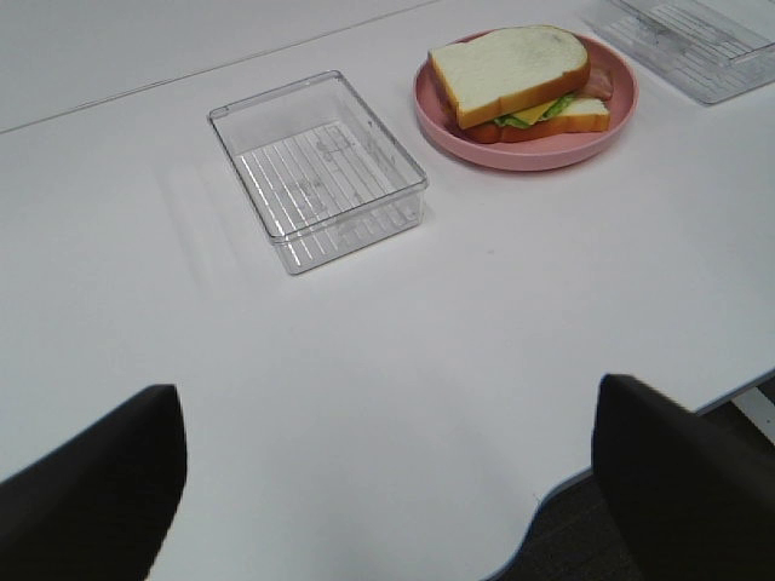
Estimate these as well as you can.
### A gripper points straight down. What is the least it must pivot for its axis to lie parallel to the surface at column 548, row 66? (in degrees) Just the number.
86

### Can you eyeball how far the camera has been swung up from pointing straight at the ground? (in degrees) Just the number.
39

